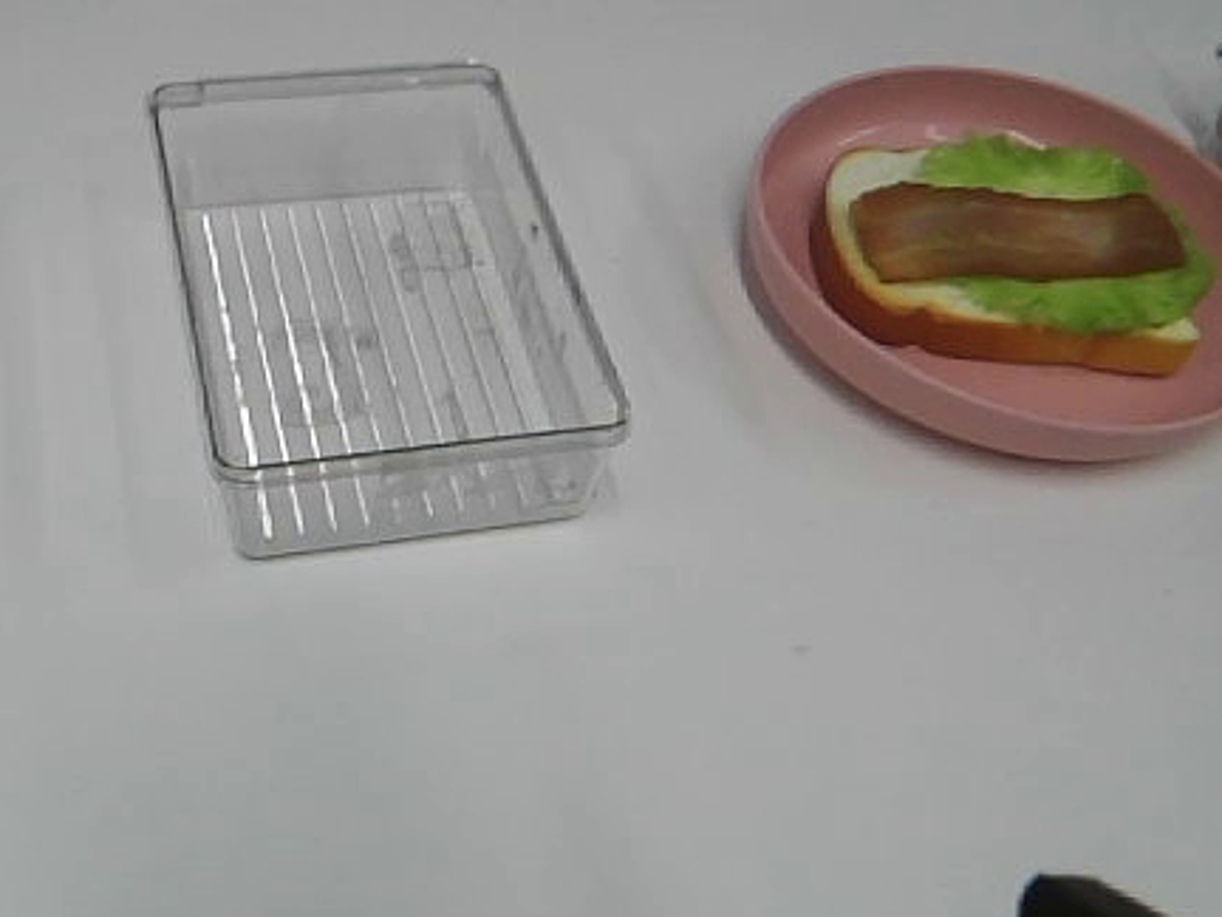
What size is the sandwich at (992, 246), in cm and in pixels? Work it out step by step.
Real span ≈ 14.7 cm
Opposite edges: (816, 229), (1210, 267)
Apparent span = √((1210 - 816)² + (267 - 229)²) = 396 px
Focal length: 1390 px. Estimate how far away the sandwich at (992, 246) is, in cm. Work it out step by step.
Distance = focal length · real span / apparent span = 1390 · 14.7 / 396 = 51.6 cm
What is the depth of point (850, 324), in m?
0.53
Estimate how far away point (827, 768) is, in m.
0.42
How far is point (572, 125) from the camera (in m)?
0.59
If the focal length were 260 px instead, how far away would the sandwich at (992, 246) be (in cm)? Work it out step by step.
Distance = focal length · real span / apparent span = 260 · 14.7 / 396 = 9.7 cm
